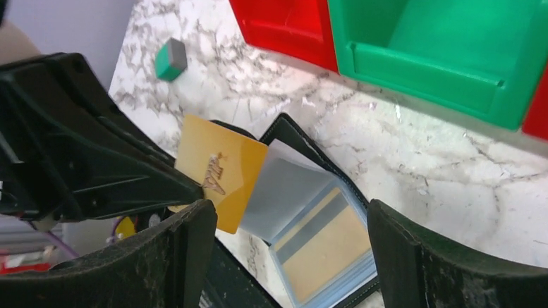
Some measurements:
Query: Tool tip moves 3 cm along its heading. Still short of the gold card at (221, 156) afterwards? (yes/no)
Result: Yes
Query: In this image, how far are the gripper's fingertips from the red bin at (283, 35)? Answer in a sentence.
Result: The Euclidean distance from the gripper fingertips to the red bin at (283, 35) is 16.3 cm.
Query: For alignment with the gold card at (221, 156), is a left correction of the hand required? (yes/no)
Result: Yes
